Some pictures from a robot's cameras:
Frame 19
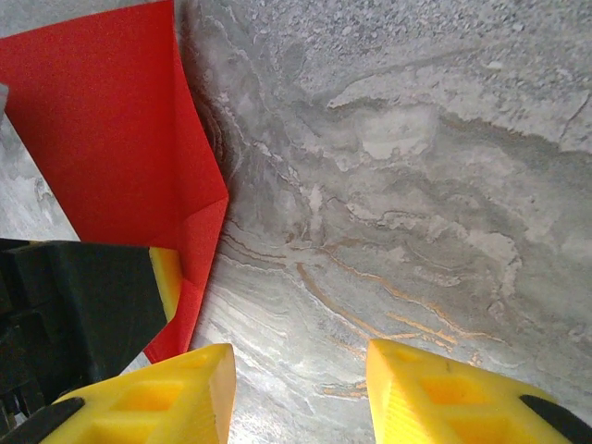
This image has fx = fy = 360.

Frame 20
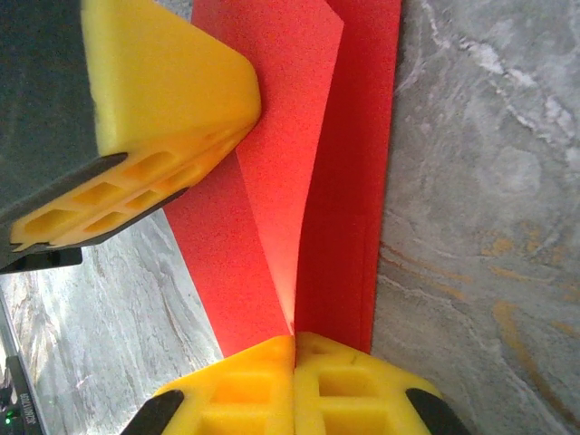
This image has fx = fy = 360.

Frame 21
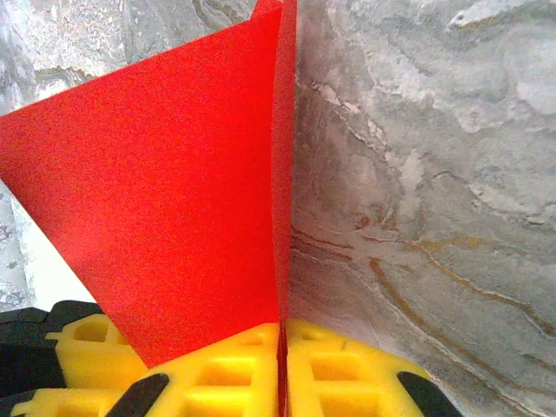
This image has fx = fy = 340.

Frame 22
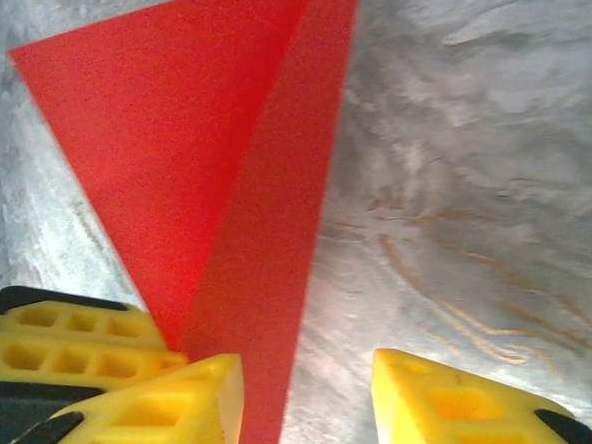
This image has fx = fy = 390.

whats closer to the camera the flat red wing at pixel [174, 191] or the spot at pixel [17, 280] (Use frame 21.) Looks like the flat red wing at pixel [174, 191].
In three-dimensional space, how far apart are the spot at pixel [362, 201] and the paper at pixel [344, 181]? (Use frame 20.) Close to 0.6 cm.
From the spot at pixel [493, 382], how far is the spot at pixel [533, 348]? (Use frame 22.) About 3.8 cm apart.
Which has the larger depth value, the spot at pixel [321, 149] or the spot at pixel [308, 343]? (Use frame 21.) The more distant is the spot at pixel [321, 149].
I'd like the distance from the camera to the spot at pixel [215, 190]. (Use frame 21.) It's 8.7 cm away.
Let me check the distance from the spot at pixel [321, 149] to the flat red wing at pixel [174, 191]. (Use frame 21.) I get 4.4 cm.
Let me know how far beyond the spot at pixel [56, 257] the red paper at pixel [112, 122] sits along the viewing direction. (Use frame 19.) By about 4.3 cm.
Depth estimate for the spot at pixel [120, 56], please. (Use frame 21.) Somewhere near 18.2 cm.
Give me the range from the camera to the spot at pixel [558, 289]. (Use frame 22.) The spot at pixel [558, 289] sits about 9.4 cm away.
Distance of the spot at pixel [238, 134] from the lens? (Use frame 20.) The camera is 9.0 cm from the spot at pixel [238, 134].
